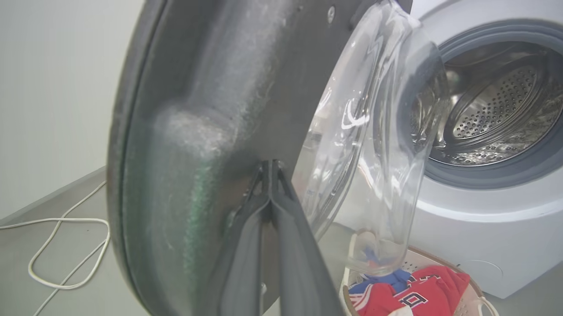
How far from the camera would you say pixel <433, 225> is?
Depth: 54.0 centimetres.
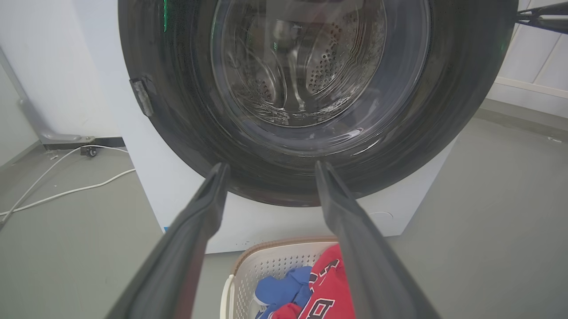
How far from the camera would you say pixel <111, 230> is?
Depth: 61.5 centimetres.
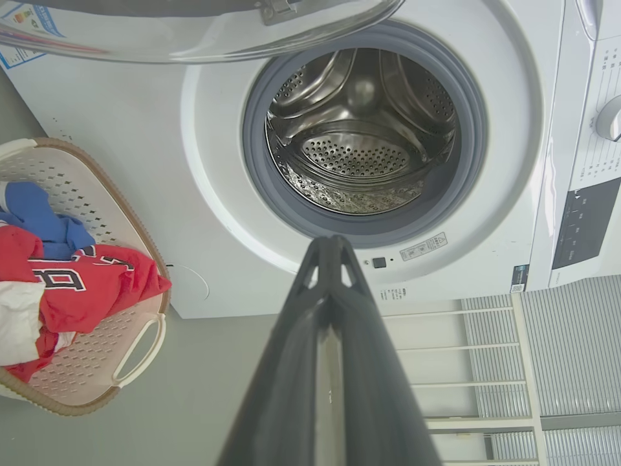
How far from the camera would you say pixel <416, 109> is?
Depth: 73.1 centimetres.
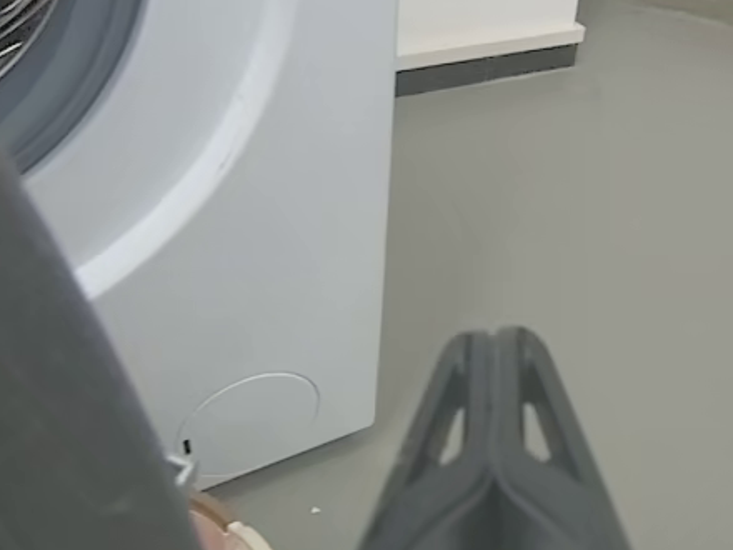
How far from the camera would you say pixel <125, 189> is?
Depth: 51.0 centimetres.
